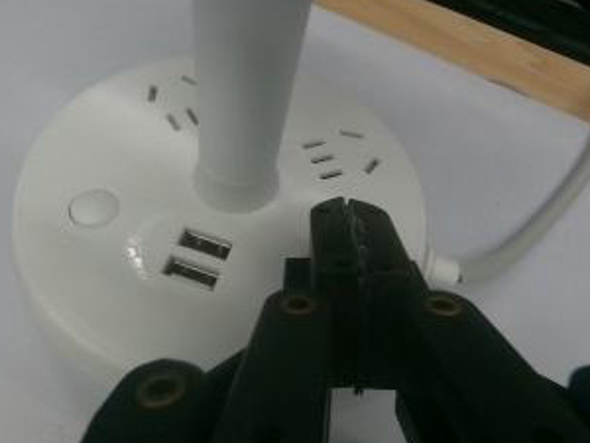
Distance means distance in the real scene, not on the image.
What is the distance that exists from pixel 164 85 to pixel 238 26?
0.234 feet

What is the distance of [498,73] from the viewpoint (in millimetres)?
270

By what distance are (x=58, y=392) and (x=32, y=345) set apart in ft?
0.051

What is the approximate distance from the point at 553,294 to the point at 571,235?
0.033 metres

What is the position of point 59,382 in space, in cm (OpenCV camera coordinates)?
(-6.2, 4.3, 11.5)

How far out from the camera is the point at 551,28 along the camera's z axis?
170.8 centimetres

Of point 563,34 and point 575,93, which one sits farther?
point 563,34

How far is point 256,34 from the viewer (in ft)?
0.251

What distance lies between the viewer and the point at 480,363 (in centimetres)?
5.9

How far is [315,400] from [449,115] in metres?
0.183

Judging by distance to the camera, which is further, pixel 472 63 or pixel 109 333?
pixel 472 63

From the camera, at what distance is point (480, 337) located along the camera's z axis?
2.50 inches

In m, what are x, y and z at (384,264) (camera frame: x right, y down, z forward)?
(0.017, 0.008, 0.079)

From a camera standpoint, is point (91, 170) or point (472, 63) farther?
point (472, 63)

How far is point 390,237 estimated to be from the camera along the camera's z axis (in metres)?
0.087

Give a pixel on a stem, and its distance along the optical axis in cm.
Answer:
(246, 77), 8.4 cm

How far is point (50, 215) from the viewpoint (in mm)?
108

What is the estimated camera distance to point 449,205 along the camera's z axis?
0.566ft

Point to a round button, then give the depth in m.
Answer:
(93, 209), 0.111 m
